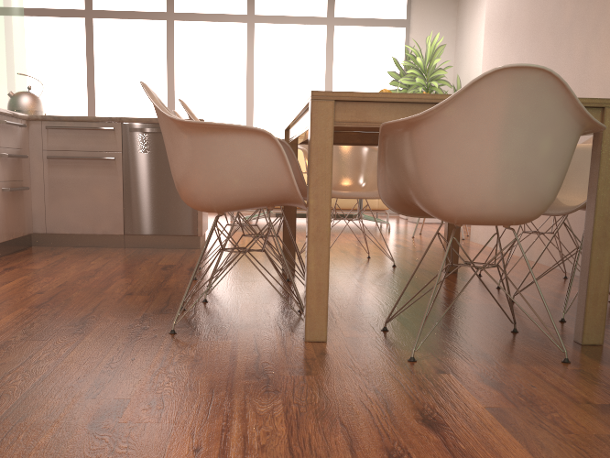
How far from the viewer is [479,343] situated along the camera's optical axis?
2737 millimetres

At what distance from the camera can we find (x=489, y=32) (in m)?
6.84

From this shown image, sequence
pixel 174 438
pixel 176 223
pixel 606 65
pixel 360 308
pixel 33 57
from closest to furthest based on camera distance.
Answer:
pixel 174 438, pixel 360 308, pixel 606 65, pixel 176 223, pixel 33 57

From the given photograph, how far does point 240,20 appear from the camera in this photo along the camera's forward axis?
10741 millimetres

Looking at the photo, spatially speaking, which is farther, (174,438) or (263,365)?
(263,365)

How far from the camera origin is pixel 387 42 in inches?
429

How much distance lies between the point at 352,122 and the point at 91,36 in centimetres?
871

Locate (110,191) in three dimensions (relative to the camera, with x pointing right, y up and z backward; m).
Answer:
(-1.37, 0.26, -5.74)

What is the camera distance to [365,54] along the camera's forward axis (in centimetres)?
1088

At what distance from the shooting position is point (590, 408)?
1981 millimetres

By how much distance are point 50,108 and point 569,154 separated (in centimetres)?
922

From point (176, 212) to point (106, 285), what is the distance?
1.91m

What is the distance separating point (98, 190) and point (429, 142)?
3.74m

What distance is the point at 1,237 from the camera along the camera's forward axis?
498cm

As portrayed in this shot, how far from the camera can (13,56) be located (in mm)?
7950

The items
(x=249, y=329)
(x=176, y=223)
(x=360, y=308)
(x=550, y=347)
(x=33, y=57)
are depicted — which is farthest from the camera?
(x=33, y=57)

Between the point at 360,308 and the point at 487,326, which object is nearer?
the point at 487,326

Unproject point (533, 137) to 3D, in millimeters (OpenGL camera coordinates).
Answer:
(654, 256, -2393)

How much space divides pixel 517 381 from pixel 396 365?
360 millimetres

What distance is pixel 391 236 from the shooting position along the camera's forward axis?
736 cm

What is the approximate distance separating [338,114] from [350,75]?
27.5 feet

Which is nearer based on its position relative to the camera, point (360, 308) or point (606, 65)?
point (360, 308)

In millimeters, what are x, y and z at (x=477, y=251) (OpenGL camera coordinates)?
(1295, -173, -6135)
